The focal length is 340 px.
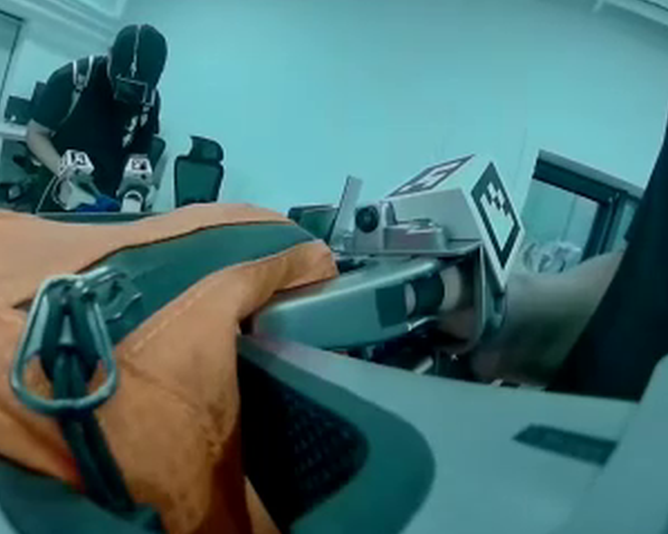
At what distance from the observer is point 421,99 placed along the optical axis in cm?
213.3

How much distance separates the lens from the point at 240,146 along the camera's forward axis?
7.656 ft

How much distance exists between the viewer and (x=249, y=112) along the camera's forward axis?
2277 millimetres

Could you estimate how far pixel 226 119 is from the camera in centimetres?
230.5

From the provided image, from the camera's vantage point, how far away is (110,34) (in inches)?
92.31

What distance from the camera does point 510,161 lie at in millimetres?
2148

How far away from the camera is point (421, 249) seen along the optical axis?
197mm

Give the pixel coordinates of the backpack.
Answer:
(164, 372)

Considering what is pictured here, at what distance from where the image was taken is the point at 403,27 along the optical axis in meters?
2.04

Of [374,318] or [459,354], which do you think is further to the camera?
[459,354]

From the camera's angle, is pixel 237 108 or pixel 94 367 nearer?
pixel 94 367

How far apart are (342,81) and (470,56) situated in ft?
2.89

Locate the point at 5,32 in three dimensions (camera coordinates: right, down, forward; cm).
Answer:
(-285.2, -203.4, 154.6)

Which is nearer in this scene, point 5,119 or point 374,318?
point 374,318

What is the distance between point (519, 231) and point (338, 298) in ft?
0.49

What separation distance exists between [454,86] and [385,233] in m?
2.32

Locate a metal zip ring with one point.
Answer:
(65,349)

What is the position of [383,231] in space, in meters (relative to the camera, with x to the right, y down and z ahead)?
(0.031, -0.022, 0.221)

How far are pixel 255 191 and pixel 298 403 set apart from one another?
2.43 m
